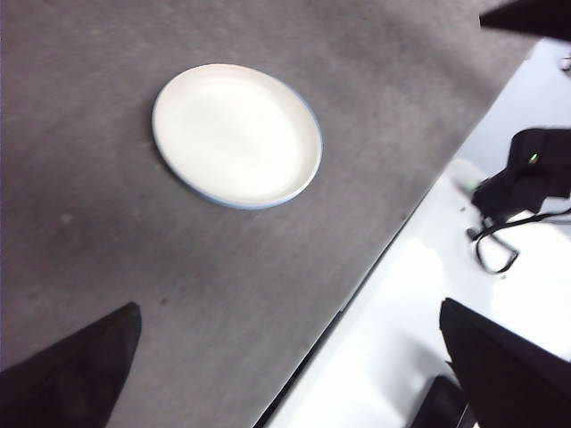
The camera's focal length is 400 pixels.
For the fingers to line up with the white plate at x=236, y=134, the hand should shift 7.1cm left.
